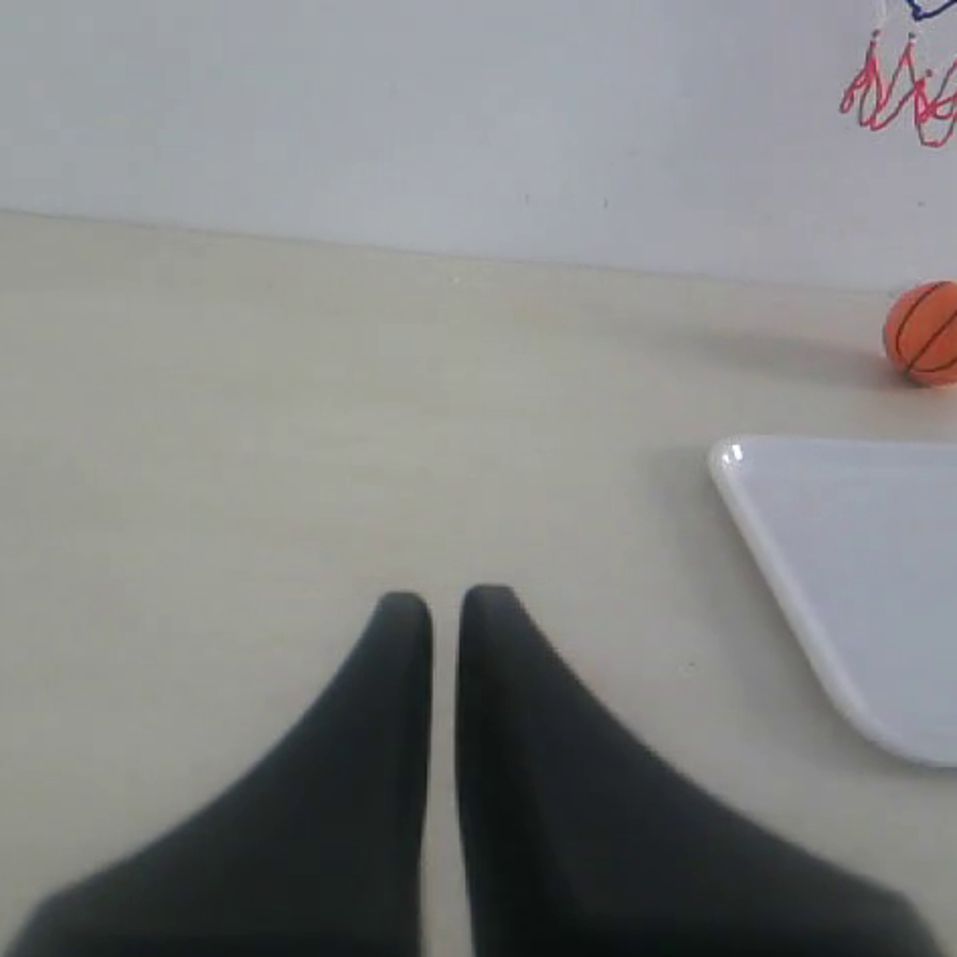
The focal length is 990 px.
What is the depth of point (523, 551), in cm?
42.9
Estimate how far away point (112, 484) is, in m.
0.437
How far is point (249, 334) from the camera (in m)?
0.572
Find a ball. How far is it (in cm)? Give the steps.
Position in the image: (941, 330)
Endpoints: (940, 282), (940, 385)
Size in pixels = 385 − 282 = 103 px
True size ≈ 6.1 cm
Distance from the camera = focal length × true size ÷ size in pixels = 990 × 6.1 ÷ 103 = 58.6 cm
